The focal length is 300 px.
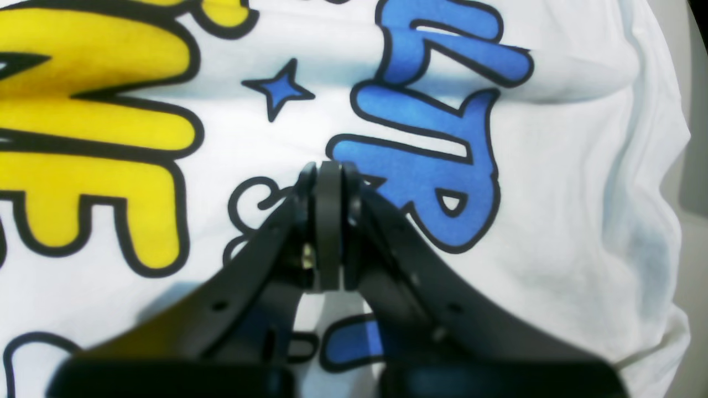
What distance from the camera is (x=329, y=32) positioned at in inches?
4.89

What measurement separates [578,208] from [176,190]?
200 millimetres

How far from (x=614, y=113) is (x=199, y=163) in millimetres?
221

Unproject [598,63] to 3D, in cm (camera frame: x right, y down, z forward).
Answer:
(13.7, -7.6, 16.9)

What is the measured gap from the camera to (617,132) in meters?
0.17

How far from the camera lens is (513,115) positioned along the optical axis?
0.520ft

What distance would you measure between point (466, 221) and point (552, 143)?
0.222 ft

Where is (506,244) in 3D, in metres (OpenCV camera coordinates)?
(0.078, 0.023, 0.155)

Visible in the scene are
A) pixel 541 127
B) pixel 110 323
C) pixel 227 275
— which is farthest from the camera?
pixel 541 127

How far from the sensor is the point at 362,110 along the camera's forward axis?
0.14 metres

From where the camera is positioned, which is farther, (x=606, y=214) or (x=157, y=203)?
(x=606, y=214)

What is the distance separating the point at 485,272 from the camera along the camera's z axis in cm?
15.3

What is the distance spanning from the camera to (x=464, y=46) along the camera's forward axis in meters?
0.14

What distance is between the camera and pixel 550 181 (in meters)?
0.16

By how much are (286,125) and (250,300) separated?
9.0cm

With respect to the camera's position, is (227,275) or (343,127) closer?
(227,275)

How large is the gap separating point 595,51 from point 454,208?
12.8 centimetres

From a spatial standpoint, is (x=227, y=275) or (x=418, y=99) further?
(x=418, y=99)

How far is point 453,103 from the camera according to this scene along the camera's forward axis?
15.0cm

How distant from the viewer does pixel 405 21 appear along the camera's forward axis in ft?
0.47

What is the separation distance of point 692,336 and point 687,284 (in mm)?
31

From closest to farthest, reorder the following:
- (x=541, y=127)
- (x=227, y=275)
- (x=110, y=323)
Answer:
(x=227, y=275), (x=110, y=323), (x=541, y=127)

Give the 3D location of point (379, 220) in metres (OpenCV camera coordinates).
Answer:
(0.007, 0.006, 0.086)
